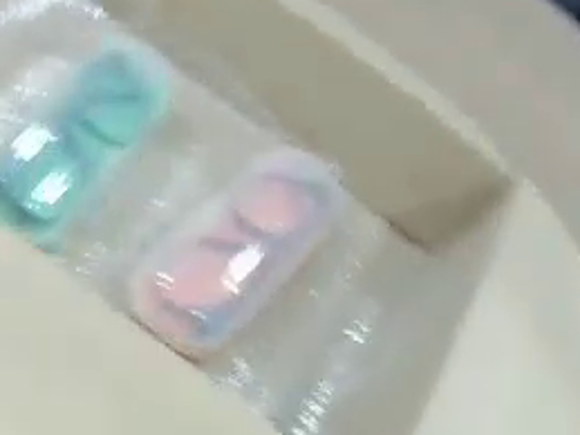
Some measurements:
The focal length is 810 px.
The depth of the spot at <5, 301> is 31.6 centimetres.
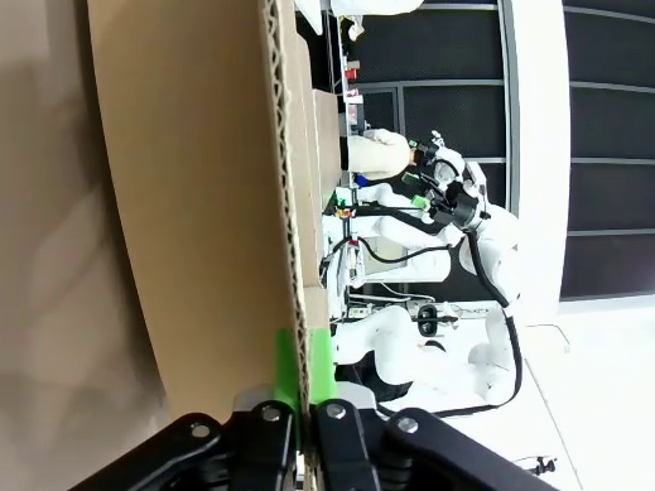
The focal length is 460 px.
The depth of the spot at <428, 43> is 462.6 centimetres.
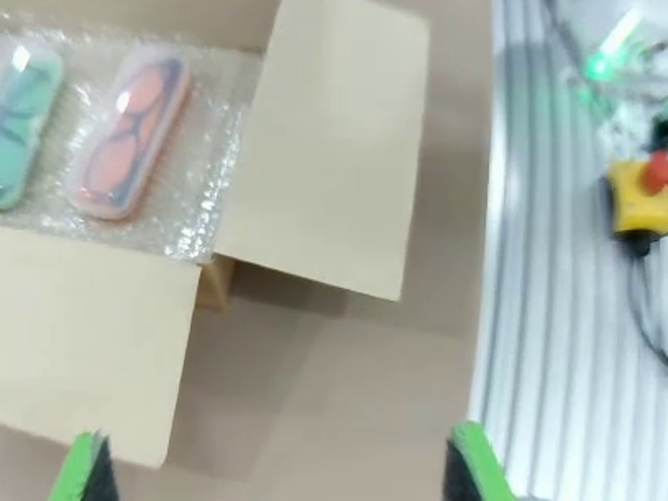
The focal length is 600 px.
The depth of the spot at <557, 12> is 79.7 centimetres.
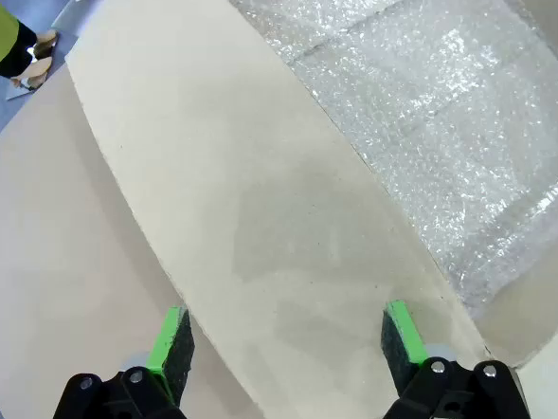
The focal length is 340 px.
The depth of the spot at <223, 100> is 16.4 centimetres.
